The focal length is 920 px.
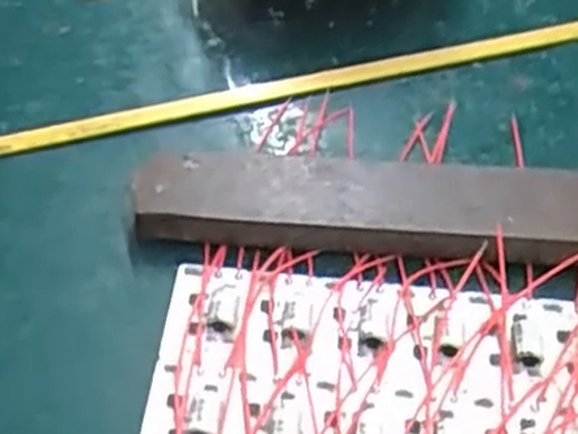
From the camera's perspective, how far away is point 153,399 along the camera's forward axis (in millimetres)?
301

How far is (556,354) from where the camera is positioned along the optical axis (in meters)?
0.311

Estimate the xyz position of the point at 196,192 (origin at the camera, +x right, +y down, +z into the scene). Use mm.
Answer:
(-34, -9, 334)

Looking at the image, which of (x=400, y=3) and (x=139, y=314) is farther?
(x=400, y=3)

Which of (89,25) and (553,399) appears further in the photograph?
(89,25)

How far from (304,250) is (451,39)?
0.137 meters

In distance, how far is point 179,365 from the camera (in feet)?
1.017

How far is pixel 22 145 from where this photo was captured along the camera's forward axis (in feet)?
1.237

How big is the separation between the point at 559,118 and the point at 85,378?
220 millimetres

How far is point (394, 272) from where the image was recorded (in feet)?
1.090

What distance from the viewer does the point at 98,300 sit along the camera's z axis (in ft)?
1.083

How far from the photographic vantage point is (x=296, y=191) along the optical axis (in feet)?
1.099

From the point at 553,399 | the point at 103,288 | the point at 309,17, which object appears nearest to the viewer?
the point at 553,399

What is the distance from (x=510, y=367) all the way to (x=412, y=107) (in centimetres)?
12.7

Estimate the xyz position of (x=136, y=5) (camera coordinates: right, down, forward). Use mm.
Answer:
(-73, -102, 436)

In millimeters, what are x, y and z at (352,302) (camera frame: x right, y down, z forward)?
(22, 30, 324)

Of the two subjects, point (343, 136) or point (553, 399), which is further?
point (343, 136)

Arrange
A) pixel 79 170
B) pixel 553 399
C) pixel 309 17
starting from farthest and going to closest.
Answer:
pixel 309 17 > pixel 79 170 > pixel 553 399

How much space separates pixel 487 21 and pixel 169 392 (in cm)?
23.1

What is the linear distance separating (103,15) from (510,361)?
0.247 meters

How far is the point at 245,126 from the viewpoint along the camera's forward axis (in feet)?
1.256

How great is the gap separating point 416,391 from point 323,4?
0.197 metres

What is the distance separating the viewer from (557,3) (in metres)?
0.434
